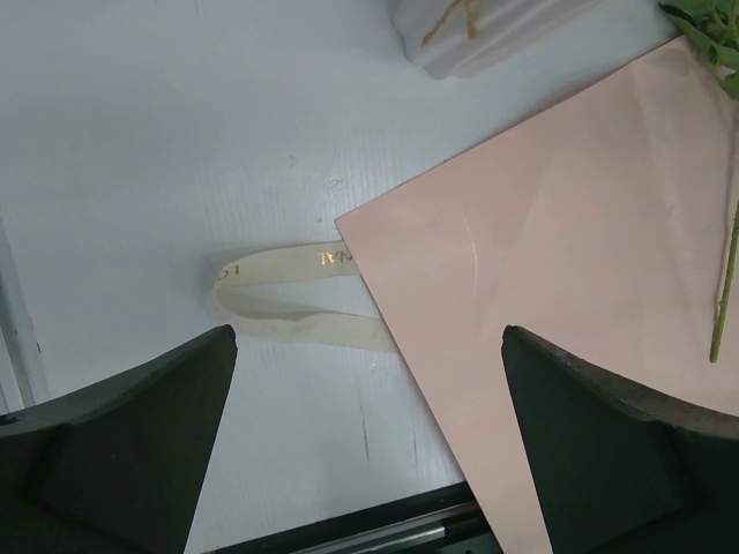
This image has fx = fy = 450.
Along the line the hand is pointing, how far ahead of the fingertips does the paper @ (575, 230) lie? 18.6cm ahead.
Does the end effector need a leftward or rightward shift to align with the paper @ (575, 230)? Hmm, right.
